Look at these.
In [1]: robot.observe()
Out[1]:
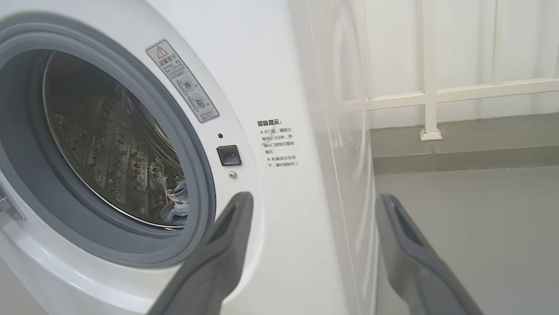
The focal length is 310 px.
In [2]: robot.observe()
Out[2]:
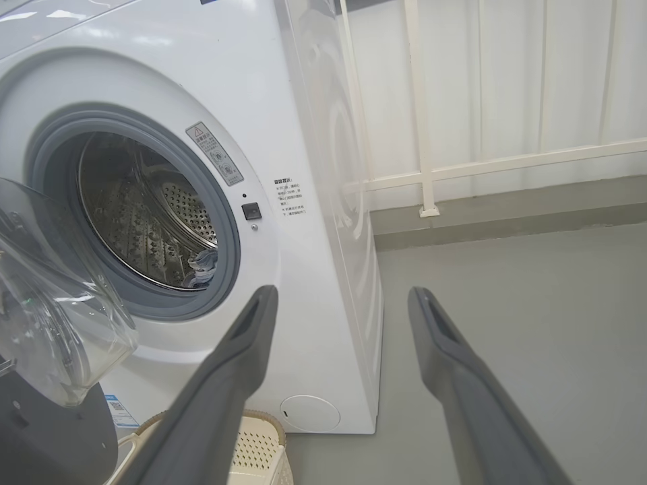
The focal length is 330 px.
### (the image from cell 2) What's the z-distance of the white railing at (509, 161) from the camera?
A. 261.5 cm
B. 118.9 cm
B

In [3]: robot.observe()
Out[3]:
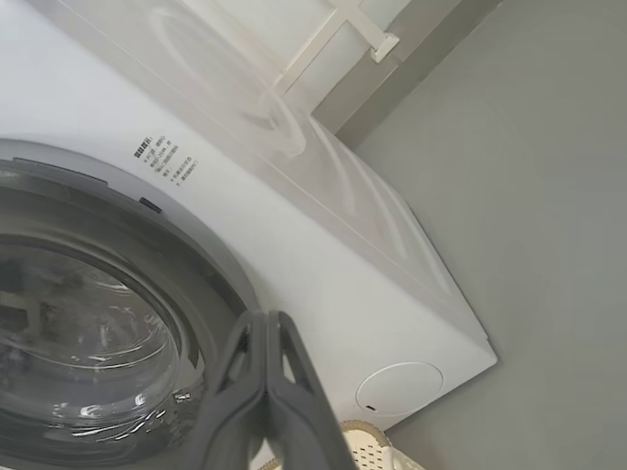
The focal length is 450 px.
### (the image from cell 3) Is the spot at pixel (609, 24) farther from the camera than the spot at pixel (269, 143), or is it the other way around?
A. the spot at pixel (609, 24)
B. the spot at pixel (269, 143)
A

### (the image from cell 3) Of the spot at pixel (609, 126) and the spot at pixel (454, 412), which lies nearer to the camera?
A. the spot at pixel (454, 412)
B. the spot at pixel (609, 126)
A

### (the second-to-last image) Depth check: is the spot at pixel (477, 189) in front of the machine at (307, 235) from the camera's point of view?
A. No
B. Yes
A

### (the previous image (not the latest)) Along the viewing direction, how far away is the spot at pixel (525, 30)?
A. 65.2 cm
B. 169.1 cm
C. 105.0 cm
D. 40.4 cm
C

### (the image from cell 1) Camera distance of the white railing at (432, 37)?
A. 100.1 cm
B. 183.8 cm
A

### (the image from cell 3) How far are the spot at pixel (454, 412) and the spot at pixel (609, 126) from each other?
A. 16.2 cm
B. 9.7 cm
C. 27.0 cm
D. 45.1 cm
D

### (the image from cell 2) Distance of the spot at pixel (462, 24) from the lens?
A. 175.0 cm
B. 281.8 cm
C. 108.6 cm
C

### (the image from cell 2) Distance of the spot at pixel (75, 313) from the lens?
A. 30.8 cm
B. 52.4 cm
A

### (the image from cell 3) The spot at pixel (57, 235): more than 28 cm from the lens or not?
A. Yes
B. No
A

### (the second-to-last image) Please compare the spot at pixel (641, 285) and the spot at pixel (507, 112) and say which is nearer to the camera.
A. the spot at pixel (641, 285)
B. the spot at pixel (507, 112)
A

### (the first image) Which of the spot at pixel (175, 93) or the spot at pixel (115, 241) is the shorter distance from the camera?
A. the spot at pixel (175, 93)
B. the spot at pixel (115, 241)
A

